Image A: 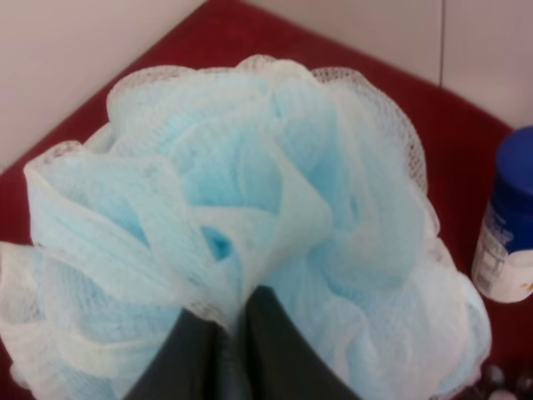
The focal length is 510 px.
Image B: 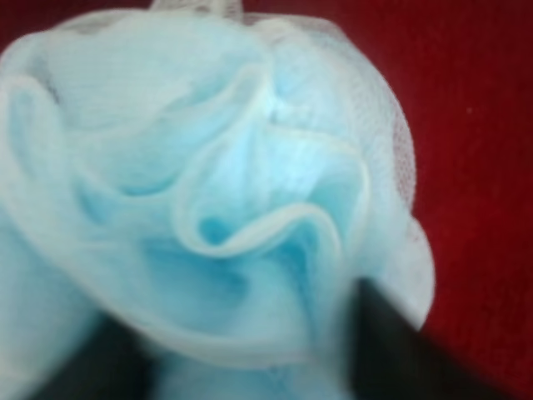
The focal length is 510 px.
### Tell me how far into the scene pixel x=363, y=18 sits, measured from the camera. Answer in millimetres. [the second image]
Its depth is about 195 mm.

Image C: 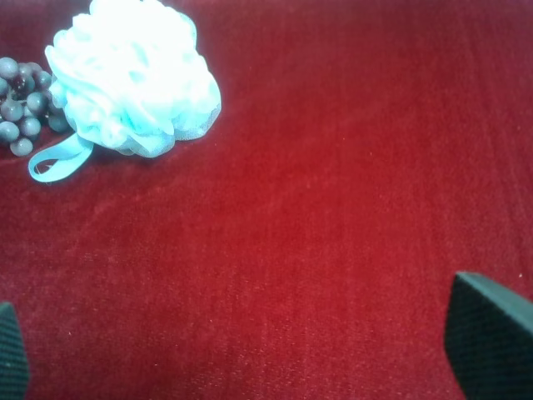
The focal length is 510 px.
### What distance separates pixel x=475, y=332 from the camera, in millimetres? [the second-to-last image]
Approximately 189 mm.

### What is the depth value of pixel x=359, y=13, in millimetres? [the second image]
About 195 mm from the camera.

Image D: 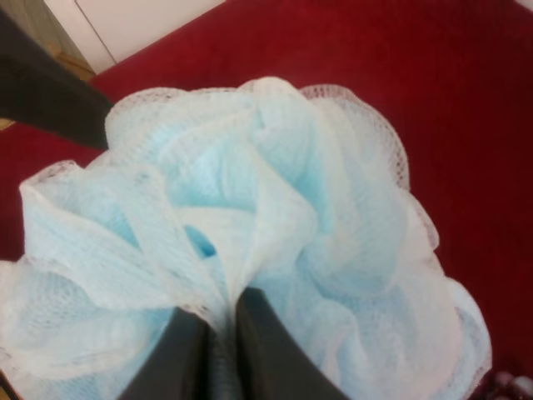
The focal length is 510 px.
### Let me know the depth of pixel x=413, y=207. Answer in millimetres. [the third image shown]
I'd estimate 427 mm.

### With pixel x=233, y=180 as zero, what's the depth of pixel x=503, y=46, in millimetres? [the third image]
It's 81 mm farther away.

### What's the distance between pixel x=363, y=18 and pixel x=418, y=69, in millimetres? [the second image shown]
It's about 28 mm.

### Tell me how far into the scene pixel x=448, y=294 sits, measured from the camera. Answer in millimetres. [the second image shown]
Its depth is about 189 mm.

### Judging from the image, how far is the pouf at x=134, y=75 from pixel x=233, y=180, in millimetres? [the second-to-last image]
Just about 119 mm.

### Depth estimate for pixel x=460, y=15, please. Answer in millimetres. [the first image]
I'd estimate 551 mm.

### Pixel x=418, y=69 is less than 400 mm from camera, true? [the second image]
yes

